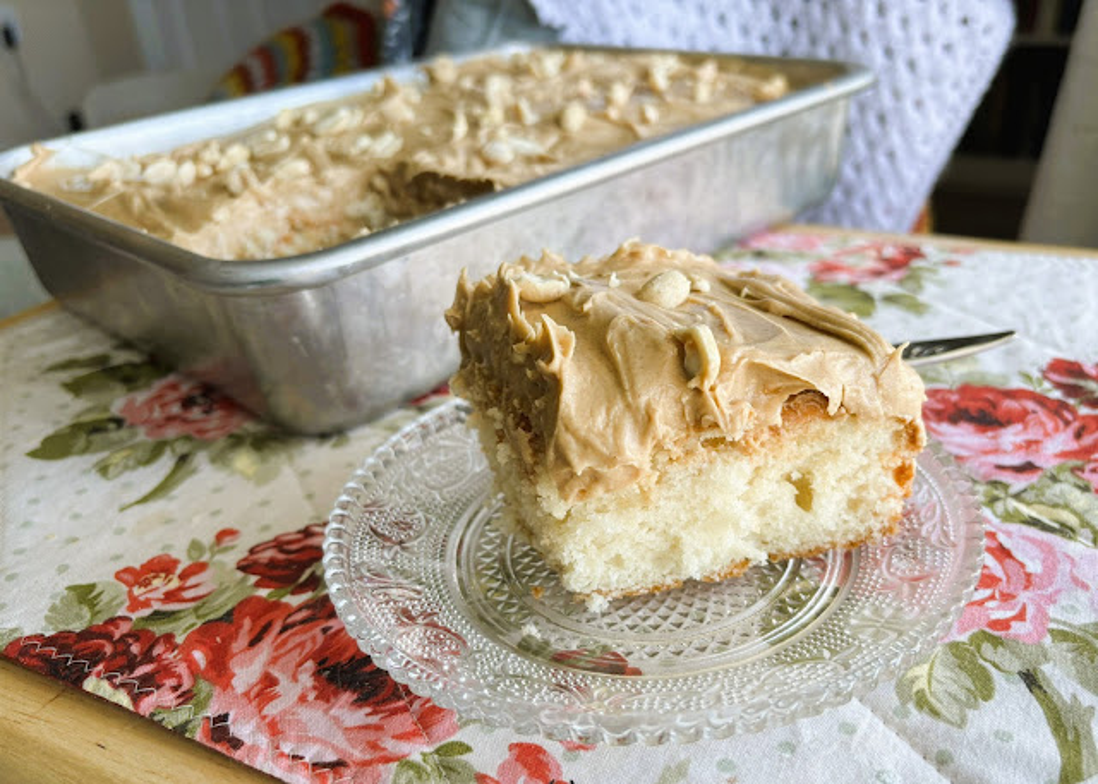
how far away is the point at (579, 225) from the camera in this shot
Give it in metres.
0.452 m
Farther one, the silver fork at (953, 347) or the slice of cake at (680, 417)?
the silver fork
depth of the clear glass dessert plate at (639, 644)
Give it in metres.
0.294 m
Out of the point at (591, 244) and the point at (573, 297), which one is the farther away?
the point at (591, 244)
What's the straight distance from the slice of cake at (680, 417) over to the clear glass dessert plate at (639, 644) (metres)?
0.049 m
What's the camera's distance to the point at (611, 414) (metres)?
0.287 m
